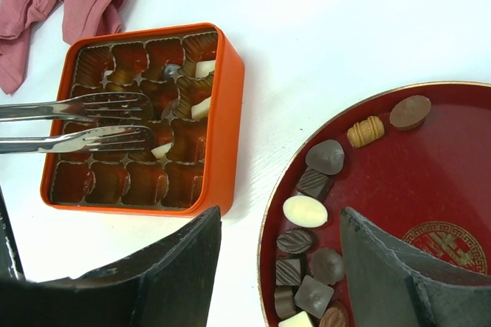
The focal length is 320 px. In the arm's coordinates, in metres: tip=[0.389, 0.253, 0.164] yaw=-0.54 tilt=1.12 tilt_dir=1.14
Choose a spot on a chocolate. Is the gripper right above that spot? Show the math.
Chocolate: pixel (326, 261)
Where the gripper would land: (317, 230)
Offset right in the picture: about 0.009 m
Offset up in the picture: about -0.027 m
Picture right, in the arm's axes = (cos(yaw), sin(yaw)) = (cos(-0.54), sin(-0.54)) = (0.858, -0.514)
Picture up, in the arm's axes = (-sin(yaw), cos(yaw)) = (0.514, 0.858)
Move = offset right * picture right + offset up * picture up = 0.009 * (0.858, -0.514) + (-0.027) * (0.514, 0.858) = (-0.006, -0.028) m
Goal = tip + move = (0.389, 0.253) + (-0.006, -0.028) = (0.383, 0.225) m
Length of the move = sqrt((-0.006)^2 + (-0.028)^2) = 0.029 m
Lined up (within 0.02 m)? 0.029 >= 0.02, so no
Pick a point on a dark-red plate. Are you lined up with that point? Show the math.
Dark-red plate: pixel (473, 184)
Where the gripper would land: (317, 230)
Offset right in the picture: about 0.134 m
Offset up in the picture: about 0.036 m
Picture right, in the arm's axes = (cos(yaw), sin(yaw)) = (cos(-0.54), sin(-0.54)) = (0.858, -0.514)
Picture up, in the arm's axes = (-sin(yaw), cos(yaw)) = (0.514, 0.858)
Move = offset right * picture right + offset up * picture up = 0.134 * (0.858, -0.514) + 0.036 * (0.514, 0.858) = (0.133, -0.038) m
Goal = tip + move = (0.389, 0.253) + (0.133, -0.038) = (0.522, 0.215) m
Length of the move = sqrt(0.133^2 + (-0.038)^2) = 0.138 m
Lined up (within 0.02 m)? 0.138 >= 0.02, so no
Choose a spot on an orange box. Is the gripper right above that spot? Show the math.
Orange box: pixel (115, 183)
Where the gripper would land: (317, 230)
Offset right in the picture: about -0.200 m
Offset up in the picture: about 0.048 m
Picture right, in the arm's axes = (cos(yaw), sin(yaw)) = (cos(-0.54), sin(-0.54)) = (0.858, -0.514)
Picture up, in the arm's axes = (-sin(yaw), cos(yaw)) = (0.514, 0.858)
Move = offset right * picture right + offset up * picture up = -0.200 * (0.858, -0.514) + 0.048 * (0.514, 0.858) = (-0.147, 0.144) m
Goal = tip + move = (0.389, 0.253) + (-0.147, 0.144) = (0.242, 0.397) m
Length of the move = sqrt((-0.147)^2 + 0.144^2) = 0.206 m
Lined up (within 0.02 m)? 0.206 >= 0.02, so no
